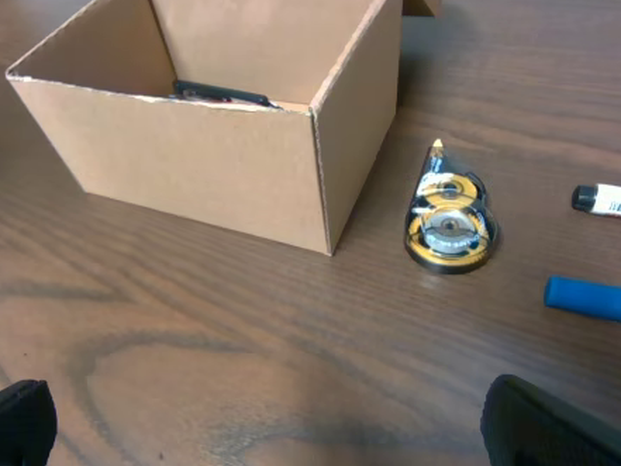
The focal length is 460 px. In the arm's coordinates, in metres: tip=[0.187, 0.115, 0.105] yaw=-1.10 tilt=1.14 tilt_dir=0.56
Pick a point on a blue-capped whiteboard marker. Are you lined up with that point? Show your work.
Blue-capped whiteboard marker: at (613, 303)
Going straight down, the gripper lands: below the image
Gap right in the image: about 0.138 m
Gap up in the image: about 0.077 m
Image right, in the arm's axes = (cos(yaw), sin(yaw)) = (cos(-1.10), sin(-1.10)) = (0.454, -0.891)
Image up, in the arm's axes = (-sin(yaw), cos(yaw)) = (0.891, 0.454)
Move = gap right * image right + gap up * image up = 0.138 * (0.454, -0.891) + 0.077 * (0.891, 0.454) = (0.131, -0.088) m
New position = tip + move = (0.187, 0.115) + (0.131, -0.088) = (0.318, 0.027) m
Distance to move = sqrt(0.131^2 + (-0.088)^2) = 0.158 m
Lined up (within 0.02 m)? 0.158 >= 0.02, so no
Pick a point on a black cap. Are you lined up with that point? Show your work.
Black cap: at (585, 192)
Going straight down, the gripper lands: below the image
Gap right in the image: about 0.154 m
Gap up in the image: about 0.144 m
Image right, in the arm's axes = (cos(yaw), sin(yaw)) = (cos(-1.10), sin(-1.10)) = (0.454, -0.891)
Image up, in the arm's axes = (-sin(yaw), cos(yaw)) = (0.891, 0.454)
Move = gap right * image right + gap up * image up = 0.154 * (0.454, -0.891) + 0.144 * (0.891, 0.454) = (0.198, -0.072) m
New position = tip + move = (0.187, 0.115) + (0.198, -0.072) = (0.385, 0.043) m
Distance to move = sqrt(0.198^2 + (-0.072)^2) = 0.211 m
Lined up (within 0.02 m)? 0.211 >= 0.02, so no
